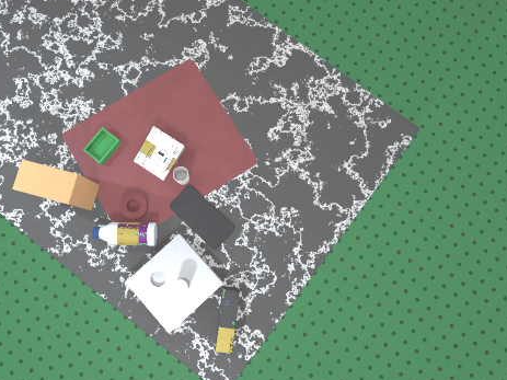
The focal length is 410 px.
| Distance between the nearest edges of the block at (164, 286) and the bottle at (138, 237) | 18mm |
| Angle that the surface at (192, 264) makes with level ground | 0° |
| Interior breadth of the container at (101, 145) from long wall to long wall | 43mm |
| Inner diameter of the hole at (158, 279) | 34mm |
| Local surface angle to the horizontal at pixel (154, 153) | 18° |
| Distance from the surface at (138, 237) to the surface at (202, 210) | 159mm |
